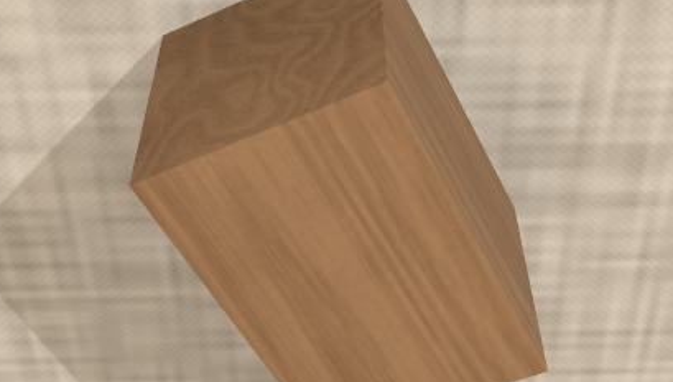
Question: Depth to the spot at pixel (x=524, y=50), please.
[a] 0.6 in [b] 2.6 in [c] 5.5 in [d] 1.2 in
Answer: [c] 5.5 in

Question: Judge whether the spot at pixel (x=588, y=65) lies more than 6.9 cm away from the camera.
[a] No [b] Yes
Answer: [b] Yes

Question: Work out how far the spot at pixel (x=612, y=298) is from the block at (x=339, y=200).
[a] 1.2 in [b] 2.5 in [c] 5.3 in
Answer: [b] 2.5 in

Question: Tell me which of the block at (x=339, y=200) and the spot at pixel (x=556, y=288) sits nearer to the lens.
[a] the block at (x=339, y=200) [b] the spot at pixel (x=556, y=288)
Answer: [a] the block at (x=339, y=200)

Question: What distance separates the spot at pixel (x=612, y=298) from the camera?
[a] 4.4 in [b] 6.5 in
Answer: [b] 6.5 in

